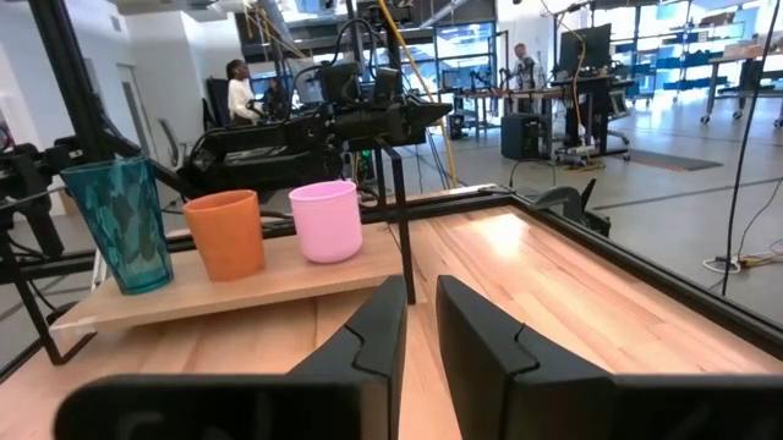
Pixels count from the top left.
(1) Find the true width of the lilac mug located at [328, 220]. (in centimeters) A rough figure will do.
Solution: approx. 8 cm
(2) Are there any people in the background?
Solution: Yes, there are.
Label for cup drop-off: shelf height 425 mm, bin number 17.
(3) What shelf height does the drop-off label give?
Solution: 425 mm
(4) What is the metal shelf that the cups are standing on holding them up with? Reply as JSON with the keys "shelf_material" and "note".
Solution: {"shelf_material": "wood", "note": "The board the cups stand on looks like light wood, not metal; it is held by a black frame."}
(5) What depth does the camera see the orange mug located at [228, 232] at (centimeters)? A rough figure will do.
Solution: approx. 47 cm
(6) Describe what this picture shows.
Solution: A robot gripper reaches over a wooden tabletop with three colourful cups on a raised board, in a large bright workspace with robot arms, desks and people behind.
